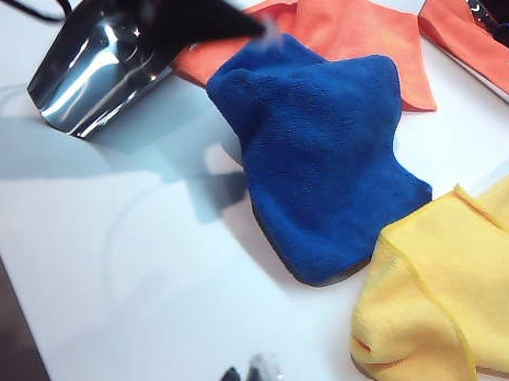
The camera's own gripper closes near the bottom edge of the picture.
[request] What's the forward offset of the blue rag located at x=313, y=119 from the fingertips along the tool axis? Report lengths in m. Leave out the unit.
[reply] 0.284
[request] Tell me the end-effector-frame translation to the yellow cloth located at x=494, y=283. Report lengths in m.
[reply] 0.149 right; 0.166 down; 0.208 forward
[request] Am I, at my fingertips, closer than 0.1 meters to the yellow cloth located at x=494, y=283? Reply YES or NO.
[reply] NO
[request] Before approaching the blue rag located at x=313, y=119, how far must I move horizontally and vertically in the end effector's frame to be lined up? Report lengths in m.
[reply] 0.019 right; 0.074 down
